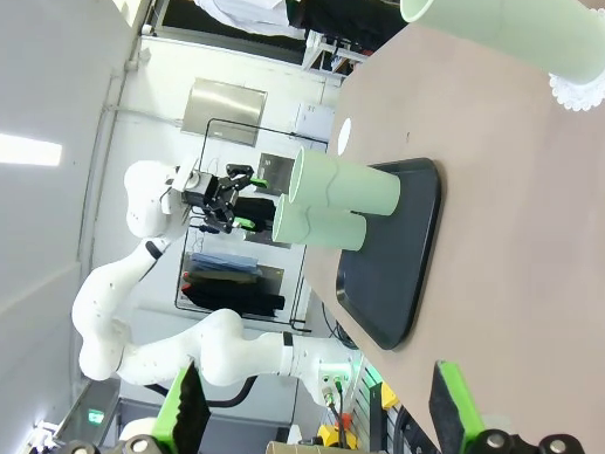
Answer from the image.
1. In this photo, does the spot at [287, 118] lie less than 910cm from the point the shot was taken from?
yes
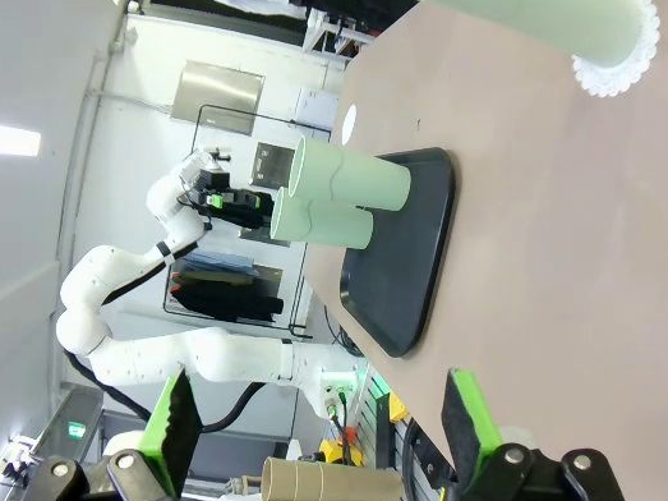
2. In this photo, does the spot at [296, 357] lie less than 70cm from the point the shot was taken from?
no
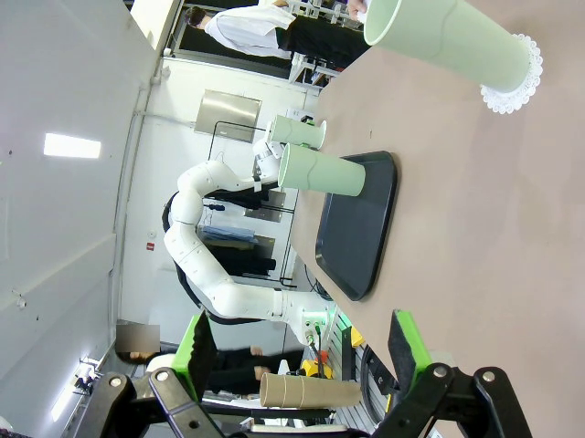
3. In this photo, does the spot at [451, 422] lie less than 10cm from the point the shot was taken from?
no
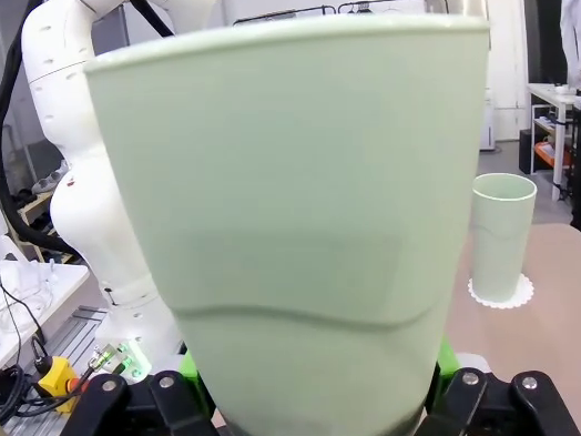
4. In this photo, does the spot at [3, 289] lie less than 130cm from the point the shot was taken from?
yes
